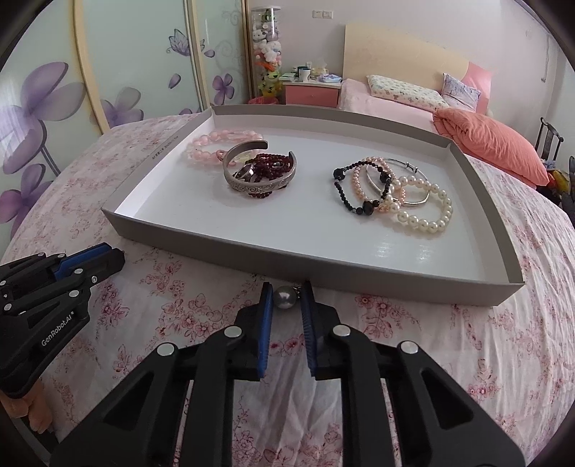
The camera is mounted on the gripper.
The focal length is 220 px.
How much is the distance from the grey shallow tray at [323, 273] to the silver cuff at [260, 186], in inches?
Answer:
approx. 3.6 in
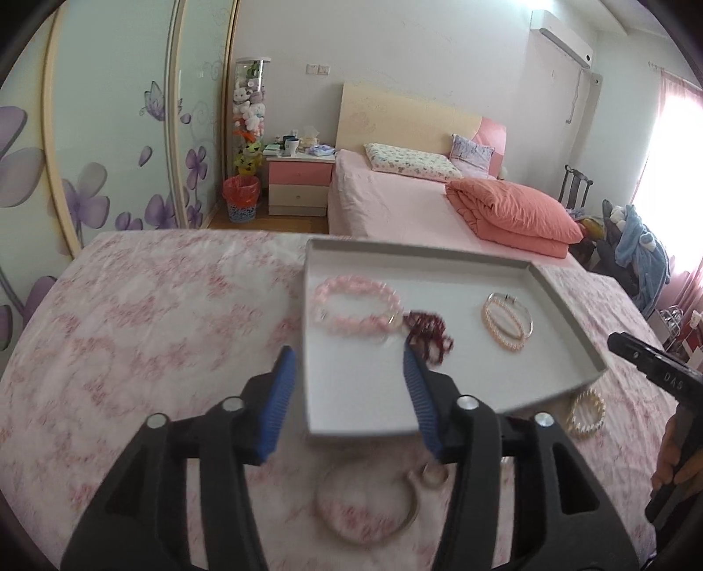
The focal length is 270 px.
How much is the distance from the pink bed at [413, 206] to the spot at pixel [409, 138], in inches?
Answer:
approx. 37.7 in
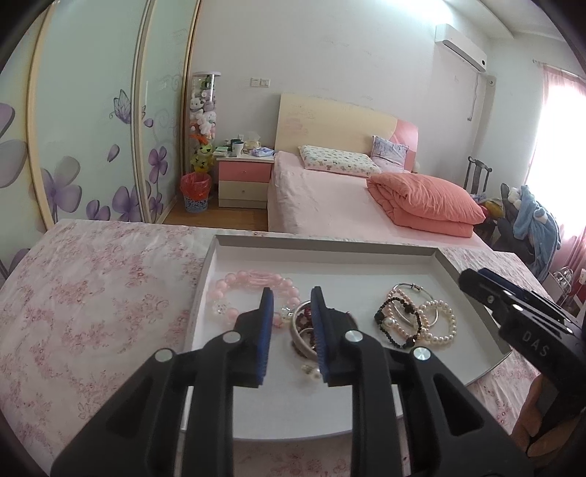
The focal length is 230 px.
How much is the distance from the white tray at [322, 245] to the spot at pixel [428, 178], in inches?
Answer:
approx. 50.5 in
